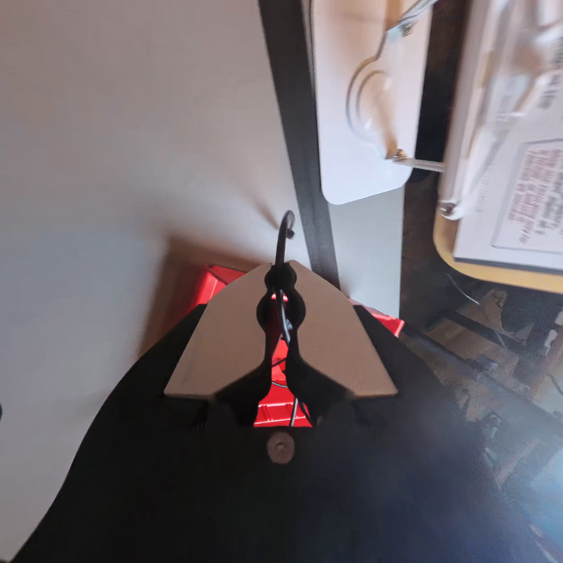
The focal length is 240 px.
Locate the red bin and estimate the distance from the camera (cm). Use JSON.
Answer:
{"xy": [274, 411], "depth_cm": 37.1}

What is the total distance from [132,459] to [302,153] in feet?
1.051

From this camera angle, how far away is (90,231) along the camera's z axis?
9.35 inches

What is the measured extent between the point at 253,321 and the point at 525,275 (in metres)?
0.256

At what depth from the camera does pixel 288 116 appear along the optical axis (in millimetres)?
272

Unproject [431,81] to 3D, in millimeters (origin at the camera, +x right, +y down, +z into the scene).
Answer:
(712, -950, 1121)

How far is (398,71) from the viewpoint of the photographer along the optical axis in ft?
0.975

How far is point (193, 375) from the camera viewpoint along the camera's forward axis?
0.068 meters

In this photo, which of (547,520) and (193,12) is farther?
(547,520)

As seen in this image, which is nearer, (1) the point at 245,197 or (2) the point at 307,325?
(2) the point at 307,325

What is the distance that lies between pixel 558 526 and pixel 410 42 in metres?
4.075

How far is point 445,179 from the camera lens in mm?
202

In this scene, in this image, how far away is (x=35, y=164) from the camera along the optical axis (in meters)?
0.203

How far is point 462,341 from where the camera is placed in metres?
2.475

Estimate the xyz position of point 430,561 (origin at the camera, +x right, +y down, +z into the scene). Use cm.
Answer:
(2.3, 4.3, 3.6)

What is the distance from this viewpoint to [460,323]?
199.3cm

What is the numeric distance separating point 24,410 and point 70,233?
0.735 ft

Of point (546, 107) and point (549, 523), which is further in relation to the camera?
point (549, 523)

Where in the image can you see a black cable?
(283, 237)
